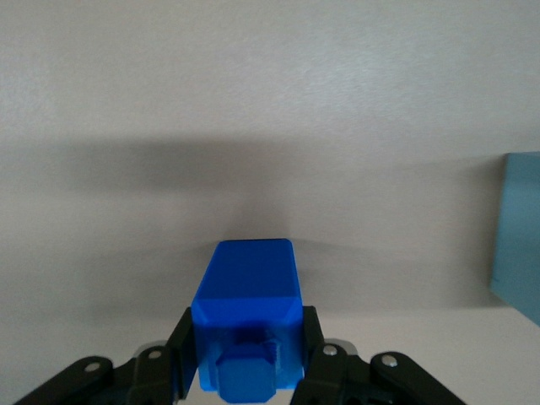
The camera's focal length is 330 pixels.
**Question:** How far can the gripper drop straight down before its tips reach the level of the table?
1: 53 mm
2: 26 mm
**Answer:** 1

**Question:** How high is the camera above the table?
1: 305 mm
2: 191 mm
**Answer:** 2

